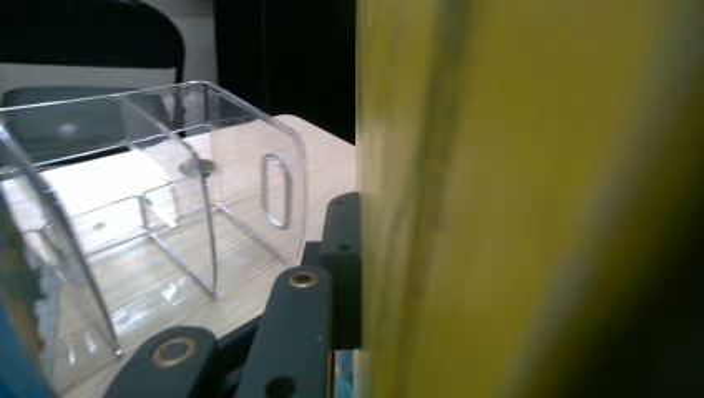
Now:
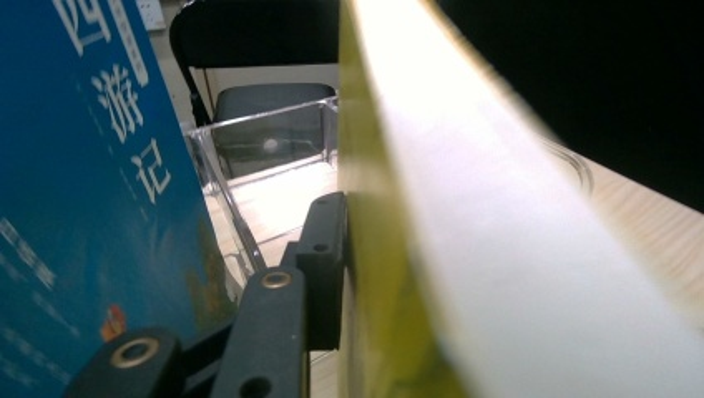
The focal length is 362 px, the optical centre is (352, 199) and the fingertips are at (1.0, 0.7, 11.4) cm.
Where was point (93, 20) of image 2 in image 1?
out of view
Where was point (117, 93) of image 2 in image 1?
out of view
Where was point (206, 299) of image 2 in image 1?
[4, 262]
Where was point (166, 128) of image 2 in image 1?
out of view
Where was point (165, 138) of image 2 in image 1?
out of view
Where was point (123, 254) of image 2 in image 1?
out of view
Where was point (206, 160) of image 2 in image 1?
[1, 142]
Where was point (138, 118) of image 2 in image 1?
out of view
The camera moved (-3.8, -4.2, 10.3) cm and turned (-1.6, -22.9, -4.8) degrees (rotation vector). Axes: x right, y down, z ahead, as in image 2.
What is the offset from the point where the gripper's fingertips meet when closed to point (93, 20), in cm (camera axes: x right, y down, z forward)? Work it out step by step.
Match in image 1: out of view, so can't triangulate
Depth ≈ 12.8 cm
Right of the camera ≈ -9.3 cm
Down from the camera ≈ -6.4 cm
From the fingertips = (right, down, depth) - fingertips = (-9.3, -6.4, 12.8) - (1.0, 0.7, 11.4) = (-10.3, -7.1, 1.4) cm
Would the fingertips close on that exact spot? no
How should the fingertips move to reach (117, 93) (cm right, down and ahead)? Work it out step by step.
Match in image 1: out of view, so can't triangulate
Depth ≈ 14.0 cm
Right of the camera = (x - centre x) * depth / focal length = (117 - 352) * 14.0 / 362 = -9.1 cm
Down from the camera = (y - centre y) * depth / focal length = (93 - 199) * 14.0 / 362 = -4.1 cm
From the fingertips = (right, down, depth) - fingertips = (-9.1, -4.1, 14.0) - (1.0, 0.7, 11.4) = (-10.1, -4.8, 2.6) cm
Would the fingertips close on that exact spot? no
